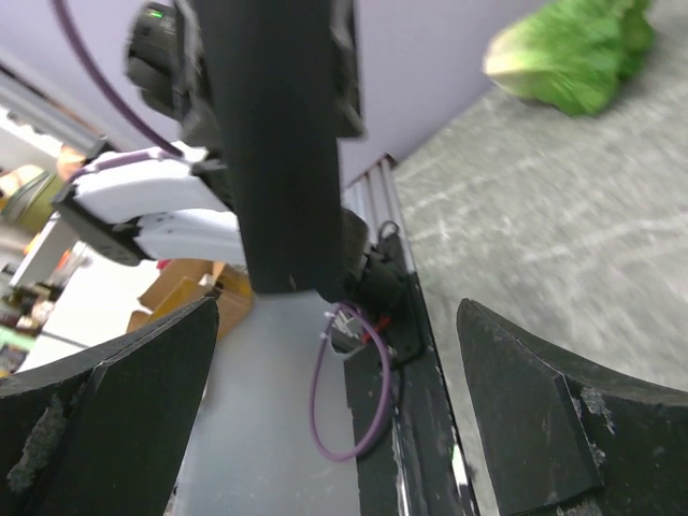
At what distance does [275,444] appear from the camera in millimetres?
543

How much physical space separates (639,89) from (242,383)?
65.5cm

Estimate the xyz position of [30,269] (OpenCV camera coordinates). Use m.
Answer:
(-0.549, 0.023, 0.715)

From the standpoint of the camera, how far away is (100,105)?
0.635 m

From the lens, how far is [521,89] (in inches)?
19.64

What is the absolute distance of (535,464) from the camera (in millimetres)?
87

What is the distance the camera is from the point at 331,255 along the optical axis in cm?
15.6

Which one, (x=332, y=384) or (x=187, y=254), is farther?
(x=332, y=384)

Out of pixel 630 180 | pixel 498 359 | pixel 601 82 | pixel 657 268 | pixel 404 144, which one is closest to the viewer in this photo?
pixel 498 359

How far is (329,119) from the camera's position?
131 millimetres

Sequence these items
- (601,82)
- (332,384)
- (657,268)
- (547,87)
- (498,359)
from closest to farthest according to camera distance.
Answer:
(498,359), (657,268), (601,82), (547,87), (332,384)

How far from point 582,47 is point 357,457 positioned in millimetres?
473

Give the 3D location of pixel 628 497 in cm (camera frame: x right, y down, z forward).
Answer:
(4.1, 3.6, 6.2)

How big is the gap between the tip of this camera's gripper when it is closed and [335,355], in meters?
0.414

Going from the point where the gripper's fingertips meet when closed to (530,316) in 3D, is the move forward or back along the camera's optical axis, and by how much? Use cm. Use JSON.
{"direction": "forward", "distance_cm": 23.6}

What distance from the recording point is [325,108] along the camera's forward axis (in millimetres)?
129

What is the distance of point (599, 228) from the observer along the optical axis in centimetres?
38.1

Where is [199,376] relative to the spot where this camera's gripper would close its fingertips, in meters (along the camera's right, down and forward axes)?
(-0.042, 0.019, -0.019)

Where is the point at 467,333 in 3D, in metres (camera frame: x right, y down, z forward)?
(0.038, 0.026, 0.140)

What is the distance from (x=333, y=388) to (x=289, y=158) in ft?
1.412

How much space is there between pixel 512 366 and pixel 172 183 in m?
0.357

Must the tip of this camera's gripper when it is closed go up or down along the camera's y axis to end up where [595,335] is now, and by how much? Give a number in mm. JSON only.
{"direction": "down", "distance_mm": 46}

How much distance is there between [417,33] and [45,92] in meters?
0.551

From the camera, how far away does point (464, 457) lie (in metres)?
0.360

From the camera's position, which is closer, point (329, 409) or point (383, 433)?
point (383, 433)

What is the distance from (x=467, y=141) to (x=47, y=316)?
2.439 metres

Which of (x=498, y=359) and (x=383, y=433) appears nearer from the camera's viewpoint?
(x=498, y=359)
